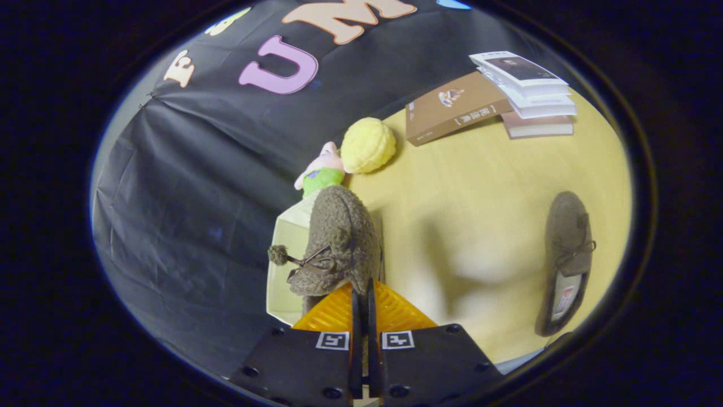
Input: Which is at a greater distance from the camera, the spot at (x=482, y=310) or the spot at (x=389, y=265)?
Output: spot at (x=389, y=265)
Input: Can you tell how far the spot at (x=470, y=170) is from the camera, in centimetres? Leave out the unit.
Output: 31.0
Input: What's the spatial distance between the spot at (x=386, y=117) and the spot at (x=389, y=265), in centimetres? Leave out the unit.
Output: 65.1
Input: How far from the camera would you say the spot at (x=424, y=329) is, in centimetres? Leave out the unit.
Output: 6.7
